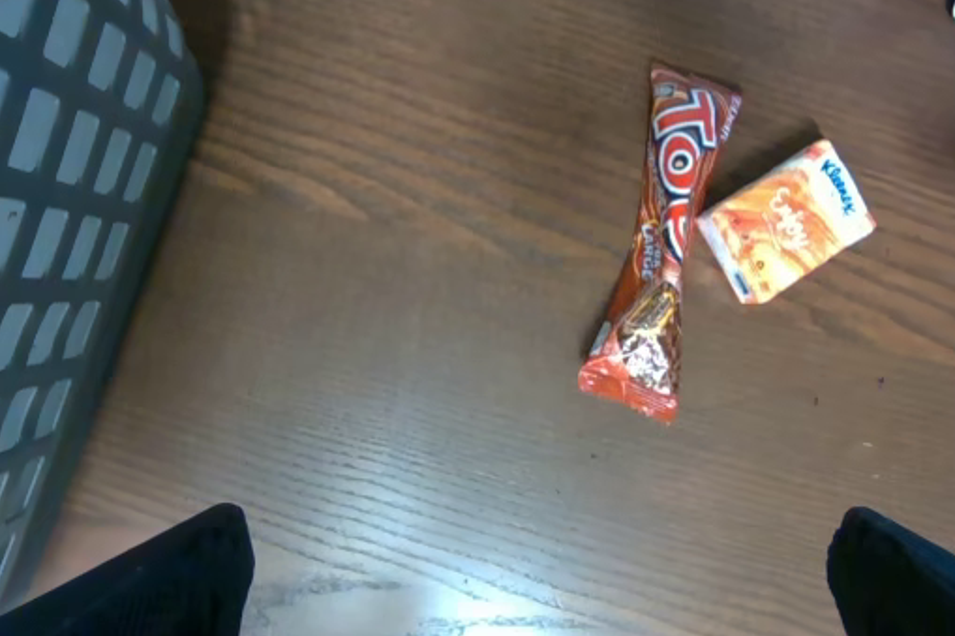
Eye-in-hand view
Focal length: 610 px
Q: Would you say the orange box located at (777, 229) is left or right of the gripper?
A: Right
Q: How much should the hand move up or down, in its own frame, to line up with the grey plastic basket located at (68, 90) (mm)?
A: 54 mm up
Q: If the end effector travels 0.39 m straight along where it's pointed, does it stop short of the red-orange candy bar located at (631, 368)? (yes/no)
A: No
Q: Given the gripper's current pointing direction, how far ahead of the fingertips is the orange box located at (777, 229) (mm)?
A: 220 mm
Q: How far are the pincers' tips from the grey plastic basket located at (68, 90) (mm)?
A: 221 mm
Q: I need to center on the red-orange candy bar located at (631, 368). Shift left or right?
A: Right
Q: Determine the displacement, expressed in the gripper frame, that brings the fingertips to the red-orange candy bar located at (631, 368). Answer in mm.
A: 47 mm to the right, 80 mm down, 192 mm forward
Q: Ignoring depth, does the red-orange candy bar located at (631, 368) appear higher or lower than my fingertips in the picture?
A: Higher
